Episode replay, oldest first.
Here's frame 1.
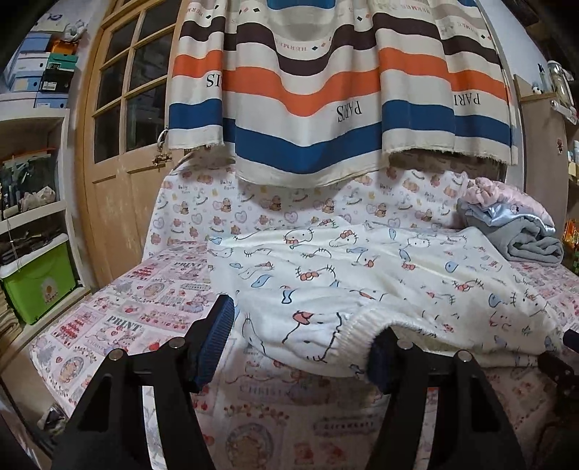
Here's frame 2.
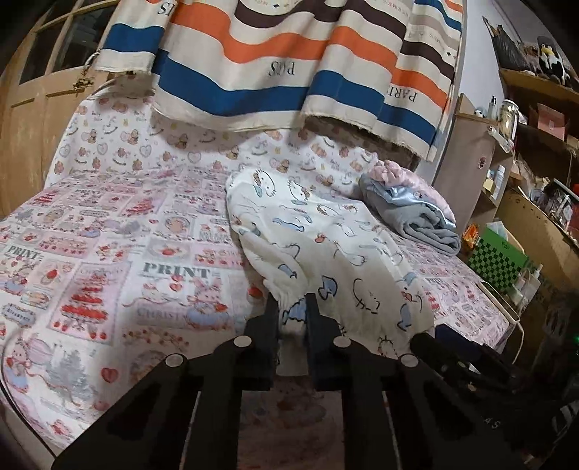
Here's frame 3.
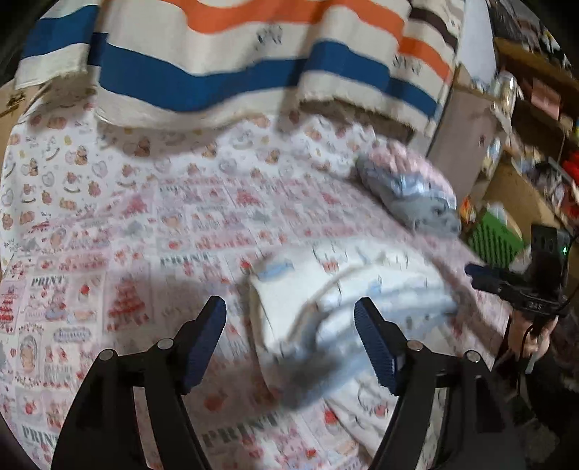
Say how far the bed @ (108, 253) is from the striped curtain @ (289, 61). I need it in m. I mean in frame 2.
0.506
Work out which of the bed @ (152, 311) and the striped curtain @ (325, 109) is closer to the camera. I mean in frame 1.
bed
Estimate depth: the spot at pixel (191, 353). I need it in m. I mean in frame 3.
0.067
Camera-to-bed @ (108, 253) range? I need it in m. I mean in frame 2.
0.143
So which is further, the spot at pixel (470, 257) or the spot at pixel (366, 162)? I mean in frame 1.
spot at pixel (366, 162)
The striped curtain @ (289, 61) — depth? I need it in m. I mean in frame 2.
0.381
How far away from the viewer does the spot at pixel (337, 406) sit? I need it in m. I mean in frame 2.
0.102
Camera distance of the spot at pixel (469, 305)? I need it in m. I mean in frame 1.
0.160
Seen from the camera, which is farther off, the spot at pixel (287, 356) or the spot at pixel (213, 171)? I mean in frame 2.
spot at pixel (213, 171)
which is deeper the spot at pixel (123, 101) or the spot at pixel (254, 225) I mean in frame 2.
spot at pixel (123, 101)
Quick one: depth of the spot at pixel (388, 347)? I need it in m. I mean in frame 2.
0.137
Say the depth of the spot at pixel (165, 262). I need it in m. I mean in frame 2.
0.155
